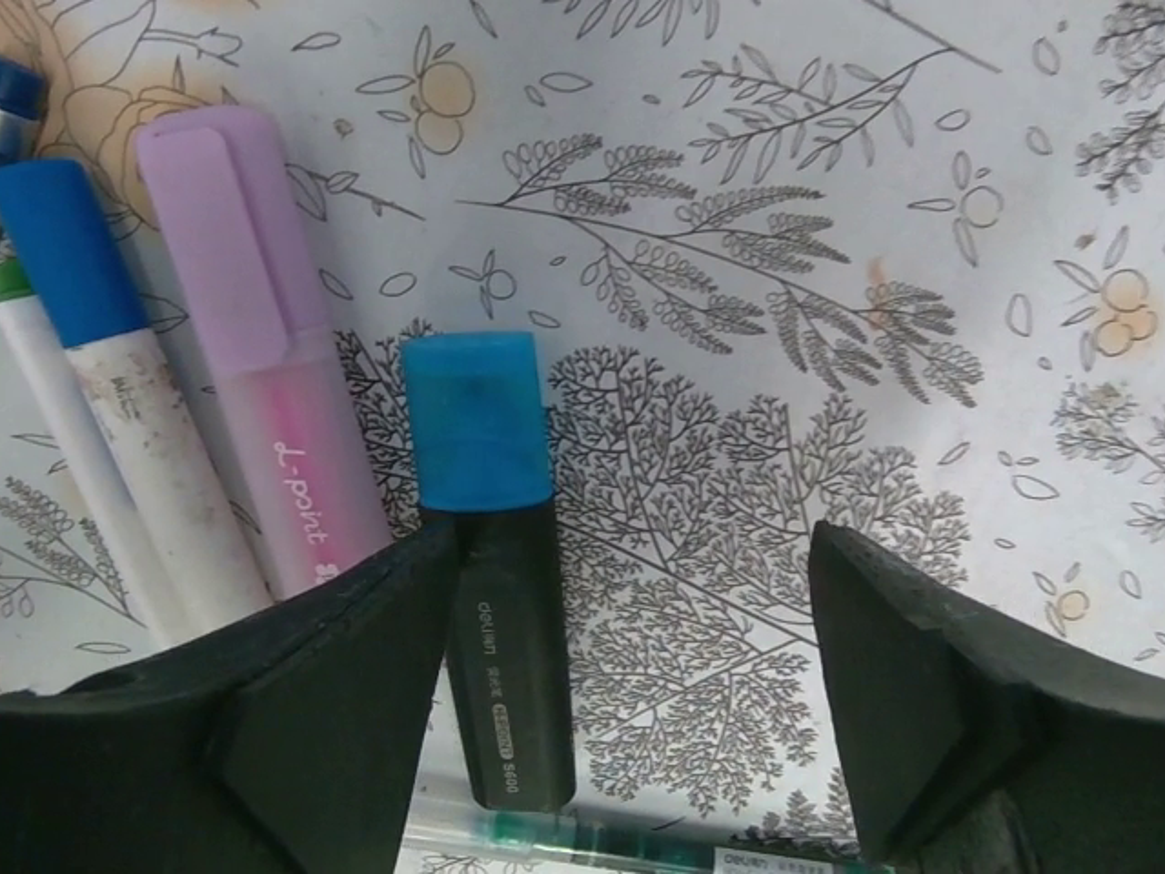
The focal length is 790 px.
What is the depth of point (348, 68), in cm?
14.3
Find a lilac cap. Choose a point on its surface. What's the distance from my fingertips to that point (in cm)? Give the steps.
Where the fingertips would meet: at (634, 544), depth: about 14.9 cm
Lilac cap: at (210, 150), depth: about 13.3 cm
Forward = object depth - fingertip depth = 13.3 - 14.9 = -1.6 cm
Right of the fingertips: about -7.3 cm
Down from the fingertips: about -6.9 cm
Straight-line distance = sqrt(forward^2 + right^2 + down^2) = sqrt((-1.6)^2 + (-7.3)^2 + (-6.9)^2) = 10.2 cm
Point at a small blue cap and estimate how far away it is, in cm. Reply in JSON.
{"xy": [8, 82], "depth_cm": 13.4}
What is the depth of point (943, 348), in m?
0.164
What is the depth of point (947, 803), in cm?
8.2
